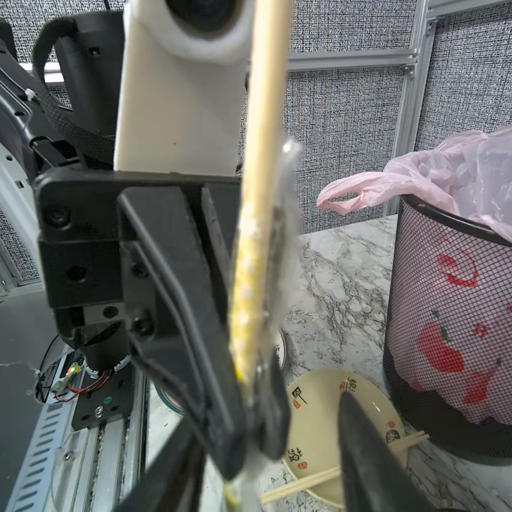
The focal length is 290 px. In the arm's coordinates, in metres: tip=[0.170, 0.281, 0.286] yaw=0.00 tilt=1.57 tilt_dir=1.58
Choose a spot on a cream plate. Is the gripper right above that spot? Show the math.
Cream plate: pixel (313, 454)
Going straight down, the gripper lands at: (275, 411)
Gap right in the picture: about 0.035 m
Gap up in the picture: about 0.139 m, after correcting for the viewing angle (in raw pixels, the point is below the landing spot)
Picture right, in the arm's axes = (cos(yaw), sin(yaw)) = (cos(0.00), sin(0.00)) = (1.000, 0.000)
Picture up, in the arm's axes = (-sin(yaw), cos(yaw)) = (0.000, 1.000)
Move = gap right * picture right + gap up * picture up = 0.035 * (1.000, 0.000) + 0.139 * (0.000, 1.000) = (0.035, 0.139) m
Goal = tip + move = (0.170, 0.281) + (0.035, 0.139) = (0.205, 0.420) m
Length of the move = sqrt(0.035^2 + 0.139^2) = 0.143 m
Lined up (within 0.02 m)? 0.143 >= 0.02, so no
